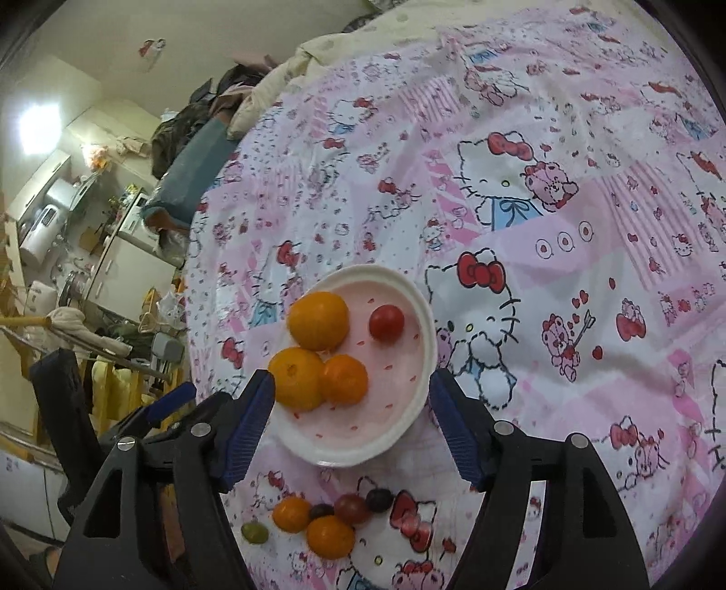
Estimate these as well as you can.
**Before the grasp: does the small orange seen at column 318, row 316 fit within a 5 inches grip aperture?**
Yep

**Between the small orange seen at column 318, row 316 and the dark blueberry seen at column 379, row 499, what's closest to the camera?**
The dark blueberry

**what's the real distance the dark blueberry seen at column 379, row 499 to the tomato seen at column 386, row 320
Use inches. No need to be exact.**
6 inches

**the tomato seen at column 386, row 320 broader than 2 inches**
Nope

